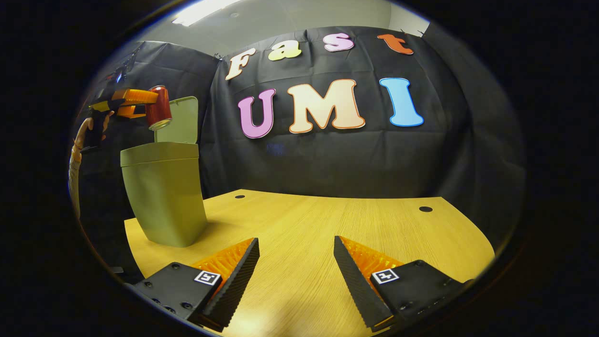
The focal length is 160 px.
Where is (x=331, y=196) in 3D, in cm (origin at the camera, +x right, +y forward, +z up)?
(16.1, 73.6, -15.6)

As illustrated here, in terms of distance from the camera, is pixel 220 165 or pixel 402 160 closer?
pixel 402 160

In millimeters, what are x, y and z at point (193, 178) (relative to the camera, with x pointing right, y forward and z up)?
(-308, 358, -30)

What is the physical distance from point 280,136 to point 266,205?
41.9cm

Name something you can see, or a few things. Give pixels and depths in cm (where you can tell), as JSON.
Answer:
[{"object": "wooden desktop", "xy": [326, 220], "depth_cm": 46.5}, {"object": "green garbage bin", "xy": [164, 196]}]

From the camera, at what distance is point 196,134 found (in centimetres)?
41.5

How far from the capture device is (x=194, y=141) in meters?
0.417

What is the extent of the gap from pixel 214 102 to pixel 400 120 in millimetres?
1359

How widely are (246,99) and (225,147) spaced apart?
431 mm

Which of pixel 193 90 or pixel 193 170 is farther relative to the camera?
pixel 193 90

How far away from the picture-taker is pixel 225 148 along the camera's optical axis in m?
1.036

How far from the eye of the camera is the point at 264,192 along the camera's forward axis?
92.9 cm

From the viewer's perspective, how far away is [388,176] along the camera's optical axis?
23.40 inches

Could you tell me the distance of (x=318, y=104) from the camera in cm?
68.1

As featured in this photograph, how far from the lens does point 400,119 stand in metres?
0.525

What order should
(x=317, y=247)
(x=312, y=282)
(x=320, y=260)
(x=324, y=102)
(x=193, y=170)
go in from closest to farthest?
(x=312, y=282), (x=320, y=260), (x=317, y=247), (x=193, y=170), (x=324, y=102)

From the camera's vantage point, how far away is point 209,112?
1.089 meters

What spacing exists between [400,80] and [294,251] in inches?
34.61
